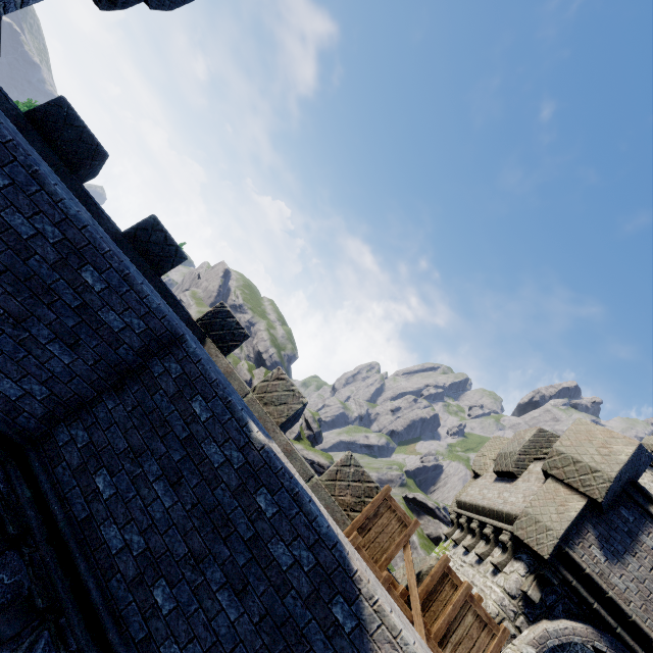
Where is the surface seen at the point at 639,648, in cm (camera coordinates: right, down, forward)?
(649, 668, 678)

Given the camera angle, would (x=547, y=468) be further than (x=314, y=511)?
Yes

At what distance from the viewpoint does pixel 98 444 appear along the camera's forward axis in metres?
4.54

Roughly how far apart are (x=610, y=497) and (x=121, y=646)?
973 centimetres

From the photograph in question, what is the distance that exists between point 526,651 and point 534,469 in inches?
170

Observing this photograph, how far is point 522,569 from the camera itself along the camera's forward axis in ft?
25.3

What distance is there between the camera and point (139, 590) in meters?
3.87

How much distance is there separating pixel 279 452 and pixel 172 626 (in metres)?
2.20

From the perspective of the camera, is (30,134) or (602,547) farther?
(602,547)

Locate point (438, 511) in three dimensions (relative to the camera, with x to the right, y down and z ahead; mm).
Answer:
(22242, 36867, 65000)

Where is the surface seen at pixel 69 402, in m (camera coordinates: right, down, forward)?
(-3.67, 1.09, 4.66)

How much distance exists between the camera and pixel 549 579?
7.33 m

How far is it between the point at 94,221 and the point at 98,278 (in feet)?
3.35

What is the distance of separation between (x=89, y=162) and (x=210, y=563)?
8650 mm

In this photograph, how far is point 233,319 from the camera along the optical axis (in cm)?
977

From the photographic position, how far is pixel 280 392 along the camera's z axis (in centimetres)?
909

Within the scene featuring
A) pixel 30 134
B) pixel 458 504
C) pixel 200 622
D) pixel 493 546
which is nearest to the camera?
pixel 200 622

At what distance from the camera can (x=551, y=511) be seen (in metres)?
7.83

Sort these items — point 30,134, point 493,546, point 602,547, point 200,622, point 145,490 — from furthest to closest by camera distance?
point 493,546 > point 602,547 > point 30,134 > point 145,490 > point 200,622

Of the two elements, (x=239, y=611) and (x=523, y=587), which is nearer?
(x=239, y=611)

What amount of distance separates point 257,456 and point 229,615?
1.71 meters

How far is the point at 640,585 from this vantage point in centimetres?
713

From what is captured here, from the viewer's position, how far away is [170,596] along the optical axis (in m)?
3.84
